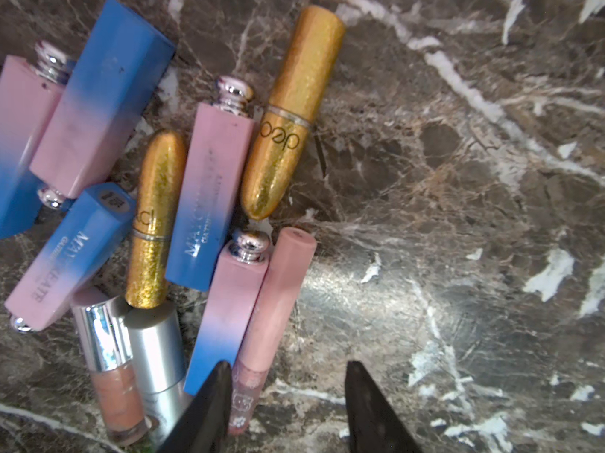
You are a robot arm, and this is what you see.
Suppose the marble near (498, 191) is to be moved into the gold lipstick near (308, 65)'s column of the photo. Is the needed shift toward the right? no
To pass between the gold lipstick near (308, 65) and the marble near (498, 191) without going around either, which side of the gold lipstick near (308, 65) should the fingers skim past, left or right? right
